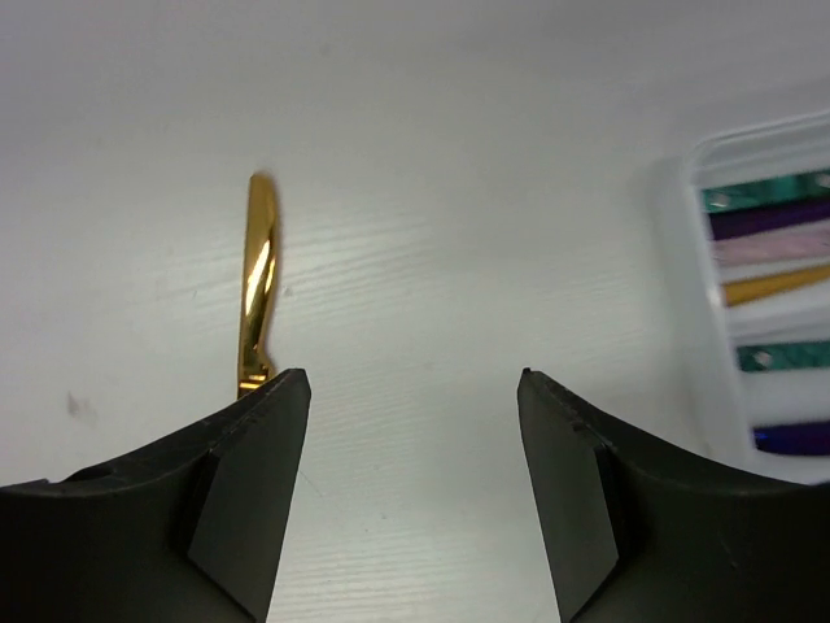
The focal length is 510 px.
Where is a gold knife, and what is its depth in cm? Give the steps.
Pixel: (261, 269)
Opposite edges: (243, 285), (278, 286)
Apparent size = sqrt((278 - 243)^2 + (286 - 285)^2) = 35 px
Physical size: about 1.9 cm
Depth = focal length * physical size / apparent size = 510 * 1.9 / 35 = 27.7 cm
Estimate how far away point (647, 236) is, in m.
0.25
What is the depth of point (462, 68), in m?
0.26
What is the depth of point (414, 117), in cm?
26.1
